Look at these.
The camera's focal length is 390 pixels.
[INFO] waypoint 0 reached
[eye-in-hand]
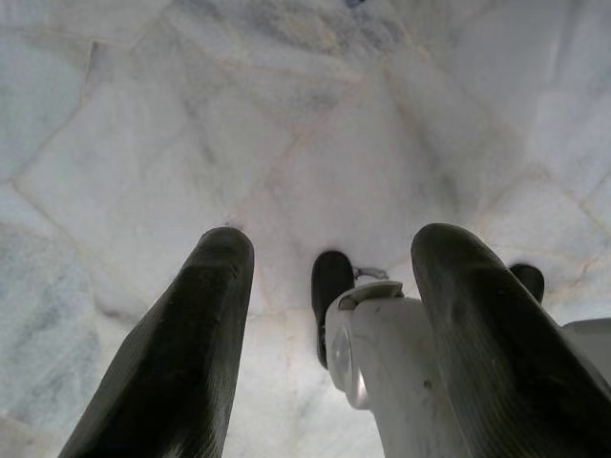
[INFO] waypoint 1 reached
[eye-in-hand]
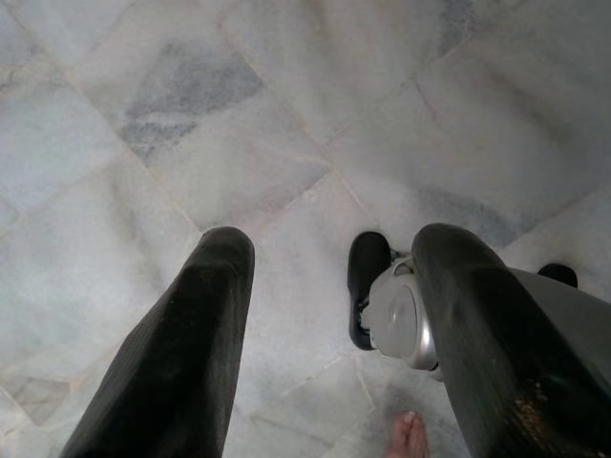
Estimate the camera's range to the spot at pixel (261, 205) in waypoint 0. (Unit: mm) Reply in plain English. It's 645 millimeters away.
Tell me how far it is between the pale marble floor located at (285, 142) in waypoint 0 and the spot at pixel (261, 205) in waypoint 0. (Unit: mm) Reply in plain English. Straight line: 111 millimeters.
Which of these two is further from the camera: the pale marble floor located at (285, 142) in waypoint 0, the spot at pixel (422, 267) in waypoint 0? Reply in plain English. The pale marble floor located at (285, 142) in waypoint 0 is further.
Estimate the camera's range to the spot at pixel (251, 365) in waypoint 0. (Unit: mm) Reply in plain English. Close to 649 millimeters.
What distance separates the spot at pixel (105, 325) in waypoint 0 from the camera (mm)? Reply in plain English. 652 millimeters.
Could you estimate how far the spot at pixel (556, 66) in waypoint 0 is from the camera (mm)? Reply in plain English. The camera is 646 millimeters from the spot at pixel (556, 66) in waypoint 0.
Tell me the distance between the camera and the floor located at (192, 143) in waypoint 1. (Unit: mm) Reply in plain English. Close to 649 millimeters.
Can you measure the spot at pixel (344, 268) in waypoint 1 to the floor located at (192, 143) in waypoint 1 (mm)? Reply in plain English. approx 327 millimeters
